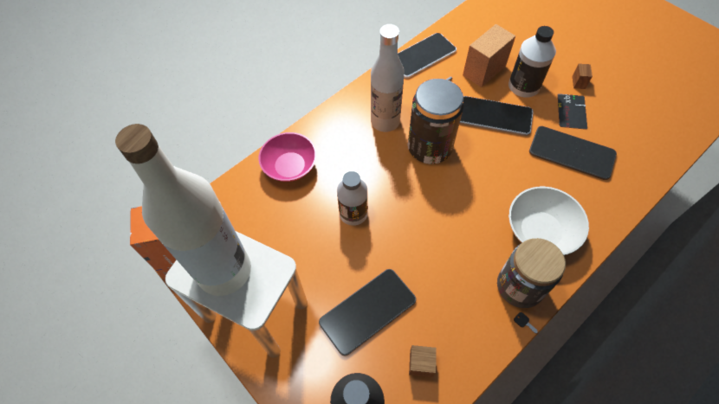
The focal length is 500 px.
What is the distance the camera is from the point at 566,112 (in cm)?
102.2

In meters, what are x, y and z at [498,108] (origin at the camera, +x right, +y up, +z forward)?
(0.280, 0.189, 1.021)

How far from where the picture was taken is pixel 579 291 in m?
1.493

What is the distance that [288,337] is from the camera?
0.810 metres

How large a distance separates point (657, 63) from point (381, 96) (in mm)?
626

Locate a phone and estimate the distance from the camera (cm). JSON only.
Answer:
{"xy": [366, 311], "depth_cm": 82.0}

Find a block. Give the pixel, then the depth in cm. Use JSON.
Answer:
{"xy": [582, 76], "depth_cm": 102.2}

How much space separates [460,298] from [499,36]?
53.3cm

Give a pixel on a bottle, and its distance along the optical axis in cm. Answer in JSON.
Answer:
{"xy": [353, 198], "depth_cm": 83.0}

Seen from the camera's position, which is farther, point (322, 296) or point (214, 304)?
point (322, 296)

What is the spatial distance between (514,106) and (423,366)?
0.560m

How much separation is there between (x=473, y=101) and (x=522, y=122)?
106 millimetres

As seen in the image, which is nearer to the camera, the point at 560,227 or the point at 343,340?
the point at 343,340

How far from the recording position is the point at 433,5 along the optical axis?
2103 millimetres

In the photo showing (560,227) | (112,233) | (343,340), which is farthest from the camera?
(112,233)

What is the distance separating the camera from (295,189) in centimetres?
94.6

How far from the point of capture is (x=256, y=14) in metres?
2.099

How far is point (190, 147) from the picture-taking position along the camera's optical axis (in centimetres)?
177.1

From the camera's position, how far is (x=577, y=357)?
101.9cm

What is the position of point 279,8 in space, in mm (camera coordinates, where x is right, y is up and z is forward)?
(-339, 819, 2114)
